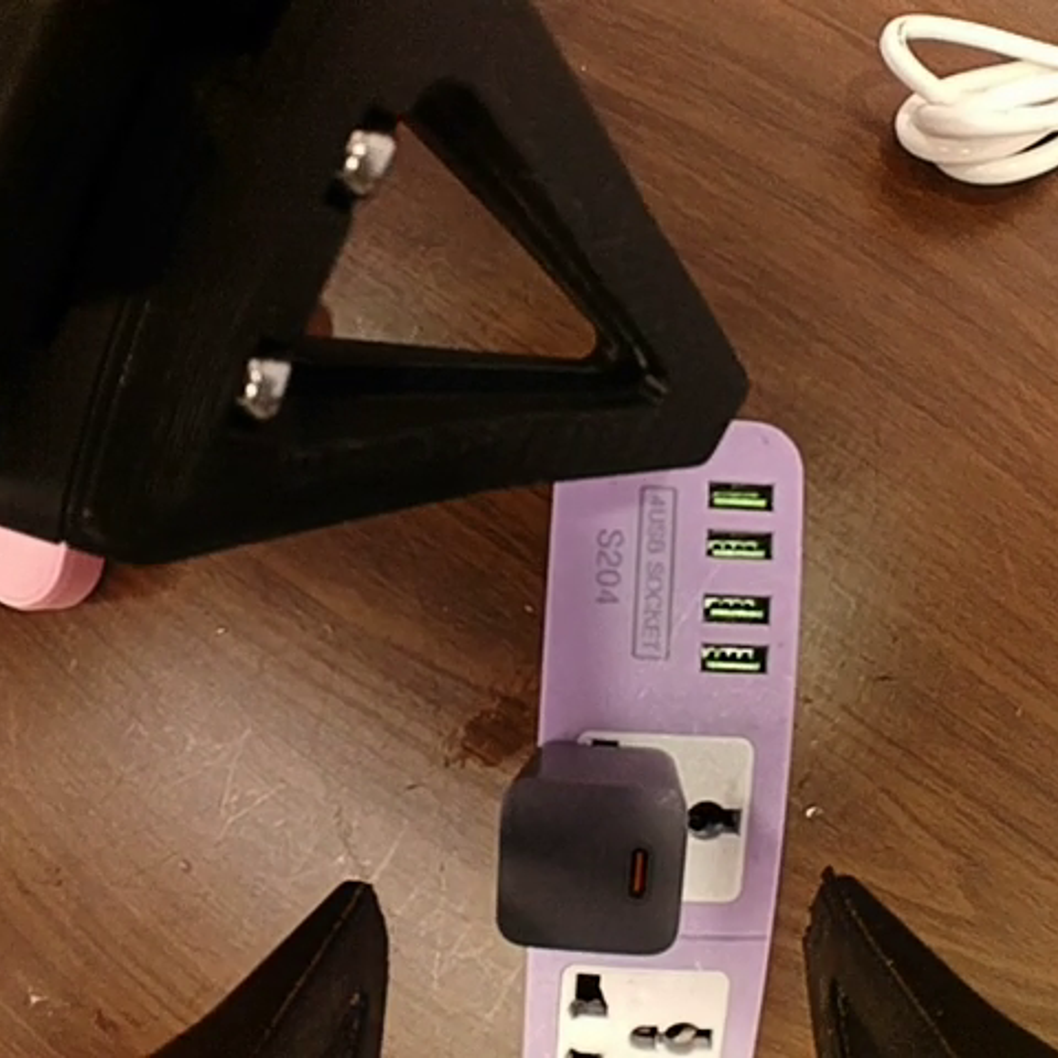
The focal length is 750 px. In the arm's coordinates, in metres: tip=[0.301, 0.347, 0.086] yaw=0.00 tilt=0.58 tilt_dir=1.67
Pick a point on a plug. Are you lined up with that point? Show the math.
Plug: at (596, 814)
Where the gripper would land: (600, 902)
Gap right in the image ≈ 0.000 m
Gap up in the image ≈ 0.014 m
Image right, in the arm's axes = (cos(yaw), sin(yaw)) = (cos(0.00), sin(0.00)) = (1.000, 0.000)
Image up, in the arm's axes = (-sin(yaw), cos(yaw)) = (0.000, 1.000)
Move = gap right · image right + gap up · image up = 0.000 · (1.000, 0.000) + 0.014 · (0.000, 1.000) = (0.000, 0.014) m
Target = tip + move = (0.301, 0.347) + (0.000, 0.014) = (0.301, 0.361) m
Length of the move = √(0.000² + 0.014²) = 0.014 m
Lined up (within 0.02 m)? 0.014 < 0.02, so yes
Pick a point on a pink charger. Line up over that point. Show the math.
Pink charger: at (27, 574)
Where the gripper would land: (600, 902)
Gap right in the image ≈ -0.141 m
Gap up in the image ≈ 0.054 m
Image right, in the arm's axes = (cos(yaw), sin(yaw)) = (cos(0.00), sin(0.00)) = (1.000, 0.000)
Image up, in the arm's axes = (-sin(yaw), cos(yaw)) = (0.000, 1.000)
Move = gap right · image right + gap up · image up = -0.141 · (1.000, 0.000) + 0.054 · (0.000, 1.000) = (-0.141, 0.054) m
Target = tip + move = (0.301, 0.347) + (-0.141, 0.054) = (0.160, 0.401) m
Length of the move = √((-0.141)² + 0.054²) = 0.151 m
Already lined up (within 0.02 m)? 0.151 ≥ 0.02, so no
